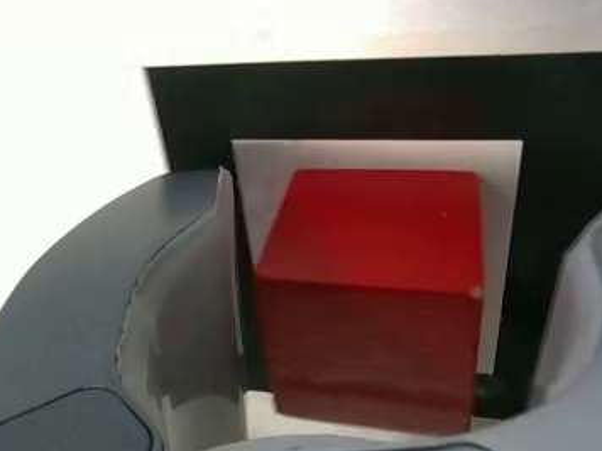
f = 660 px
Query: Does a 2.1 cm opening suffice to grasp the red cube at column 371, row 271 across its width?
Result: Nope.
